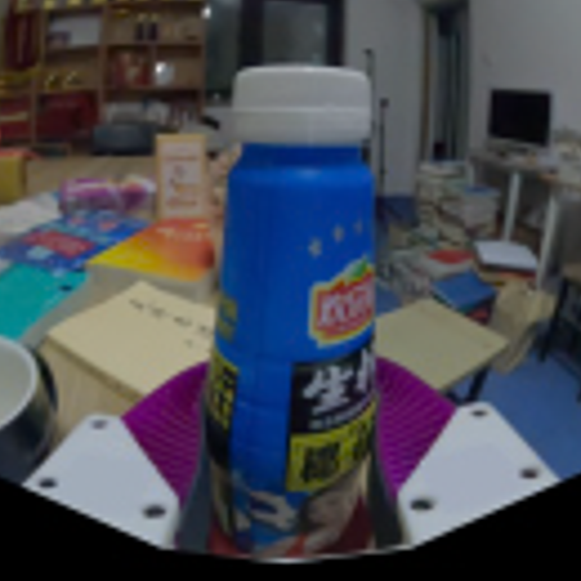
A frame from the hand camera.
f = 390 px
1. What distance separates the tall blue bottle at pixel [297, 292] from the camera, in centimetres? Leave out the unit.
8.6
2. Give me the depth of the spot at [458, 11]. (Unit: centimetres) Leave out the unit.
262.4
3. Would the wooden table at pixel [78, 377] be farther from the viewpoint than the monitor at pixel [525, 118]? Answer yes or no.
no
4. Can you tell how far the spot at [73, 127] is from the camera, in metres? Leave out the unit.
2.580
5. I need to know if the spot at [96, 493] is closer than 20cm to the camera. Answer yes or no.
yes
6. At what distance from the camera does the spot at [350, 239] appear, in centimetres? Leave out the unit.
8.6
